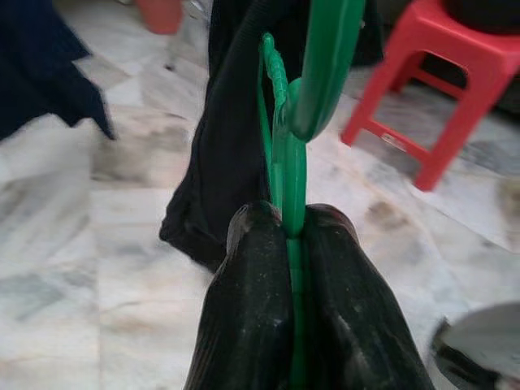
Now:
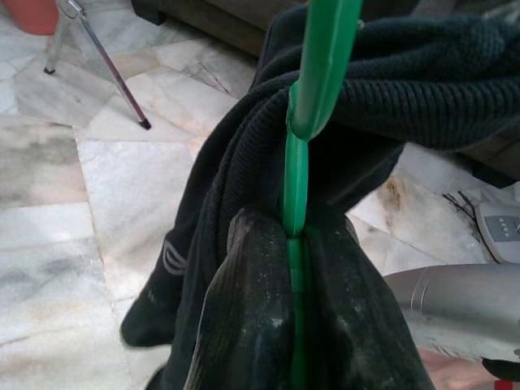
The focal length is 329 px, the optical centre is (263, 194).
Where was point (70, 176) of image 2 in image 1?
[180, 163]
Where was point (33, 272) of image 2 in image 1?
[147, 247]
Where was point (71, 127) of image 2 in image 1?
[183, 118]
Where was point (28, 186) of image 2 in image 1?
[147, 170]
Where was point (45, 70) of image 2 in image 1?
[165, 66]
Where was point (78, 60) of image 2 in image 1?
[193, 56]
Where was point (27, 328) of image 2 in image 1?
[140, 295]
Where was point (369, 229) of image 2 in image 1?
[484, 243]
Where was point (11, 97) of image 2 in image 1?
[138, 91]
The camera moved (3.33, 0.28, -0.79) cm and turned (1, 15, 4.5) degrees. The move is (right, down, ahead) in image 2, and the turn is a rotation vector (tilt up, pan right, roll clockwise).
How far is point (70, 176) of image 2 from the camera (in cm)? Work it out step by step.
Same point in image 1: (180, 163)
Lens distortion: small
Corrected for the turn = (180, 163) rotated by (-1, -15, -4.5) degrees = (77, 177)
Parallax in x = 77 − 70 = 7 px, too small to triangulate
Estimated depth ≈ 93.8 cm
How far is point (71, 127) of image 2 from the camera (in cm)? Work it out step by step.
Same point in image 1: (183, 118)
Lens distortion: small
Corrected for the turn = (183, 118) rotated by (-1, -15, -4.5) degrees = (77, 127)
Parallax in x = 77 − 71 = 6 px, too small to triangulate
Estimated depth ≈ 102.6 cm
